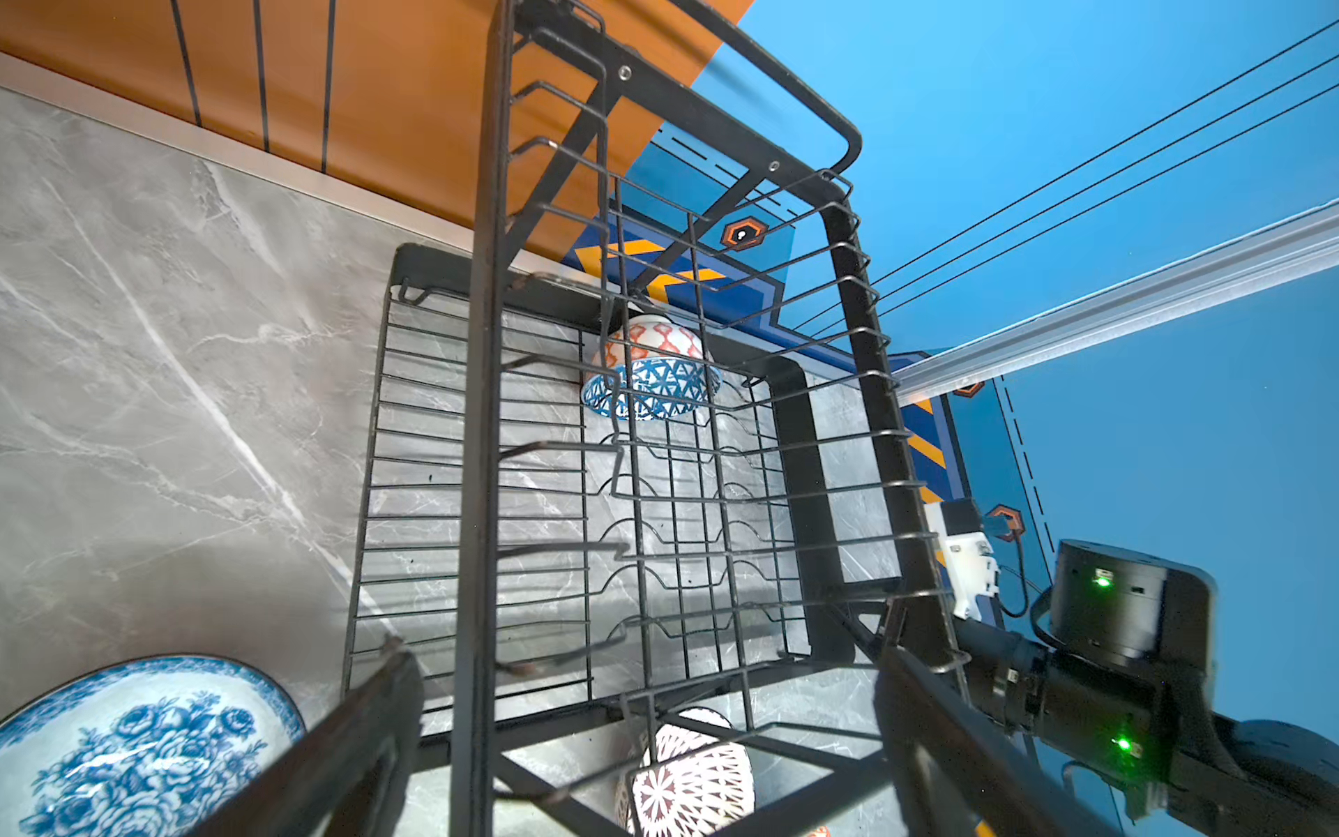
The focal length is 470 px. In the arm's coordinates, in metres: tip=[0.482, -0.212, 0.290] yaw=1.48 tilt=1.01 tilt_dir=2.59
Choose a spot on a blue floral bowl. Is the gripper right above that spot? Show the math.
Blue floral bowl: pixel (137, 745)
Spot straight below the gripper: (396, 642)
Gap right in the picture ≈ -0.105 m
Gap up in the picture ≈ -0.040 m
Picture right, in the arm's axes = (cos(yaw), sin(yaw)) = (cos(1.48), sin(1.48)) = (0.091, 0.996)
Picture up, in the arm's axes = (-sin(yaw), cos(yaw)) = (-0.996, 0.091)
Move = gap right × picture right + gap up × picture up = -0.105 × (0.091, 0.996) + (-0.040) × (-0.996, 0.091) = (0.030, -0.108) m
Goal = tip + move = (0.482, -0.212) + (0.030, -0.108) = (0.512, -0.320) m
Distance to move = √(0.030² + (-0.108)²) = 0.112 m
Lined up (within 0.02 m)? 0.112 ≥ 0.02, so no
